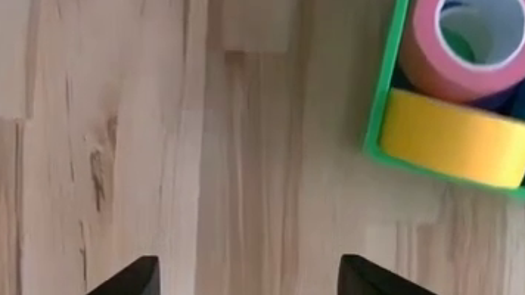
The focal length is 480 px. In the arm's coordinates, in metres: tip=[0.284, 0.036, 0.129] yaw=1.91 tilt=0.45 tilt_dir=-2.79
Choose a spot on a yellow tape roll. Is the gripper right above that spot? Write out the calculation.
Yellow tape roll: at (465, 142)
Where the gripper would land: (231, 253)
Gap right in the image ≈ 0.083 m
Gap up in the image ≈ 0.043 m
Image right, in the arm's axes = (cos(yaw), sin(yaw)) = (cos(1.91), sin(1.91)) = (-0.333, 0.943)
Image up, in the arm's axes = (-sin(yaw), cos(yaw)) = (-0.943, -0.333)
Move = gap right · image right + gap up · image up = 0.083 · (-0.333, 0.943) + 0.043 · (-0.943, -0.333) = (-0.068, 0.064) m
New position = tip + move = (0.284, 0.036) + (-0.068, 0.064) = (0.216, 0.100) m
Distance to move = √((-0.068)² + 0.064²) = 0.093 m
Lined up (within 0.02 m)? 0.093 ≥ 0.02, so no
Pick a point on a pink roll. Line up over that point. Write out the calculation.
Pink roll: at (482, 5)
Where the gripper would land: (231, 253)
Gap right in the image ≈ 0.112 m
Gap up in the image ≈ 0.113 m
Image right, in the arm's axes = (cos(yaw), sin(yaw)) = (cos(1.91), sin(1.91)) = (-0.333, 0.943)
Image up, in the arm's axes = (-sin(yaw), cos(yaw)) = (-0.943, -0.333)
Move = gap right · image right + gap up · image up = 0.112 · (-0.333, 0.943) + 0.113 · (-0.943, -0.333) = (-0.144, 0.068) m
New position = tip + move = (0.284, 0.036) + (-0.144, 0.068) = (0.140, 0.104) m
Distance to move = √((-0.144)² + 0.068²) = 0.159 m
Already lined up (within 0.02 m)? 0.159 ≥ 0.02, so no
